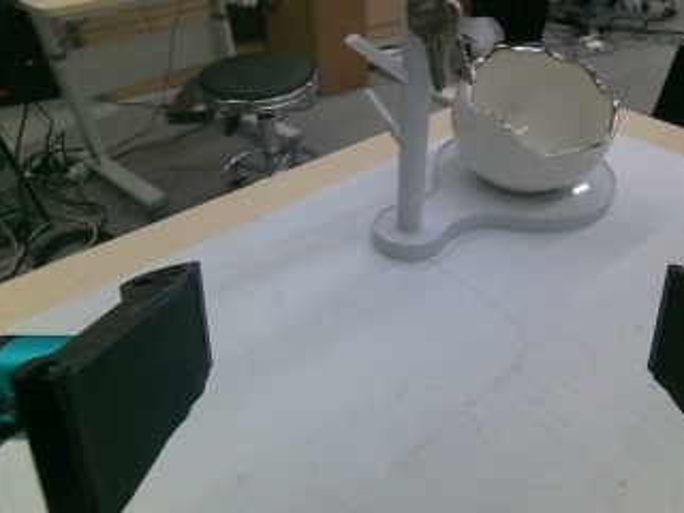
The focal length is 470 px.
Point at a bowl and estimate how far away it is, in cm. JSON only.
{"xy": [535, 112], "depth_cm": 43.2}
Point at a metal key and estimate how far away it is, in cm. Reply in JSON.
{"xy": [430, 26], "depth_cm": 25.9}
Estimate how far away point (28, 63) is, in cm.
206.4
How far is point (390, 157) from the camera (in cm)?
51.5
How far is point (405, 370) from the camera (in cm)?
28.4
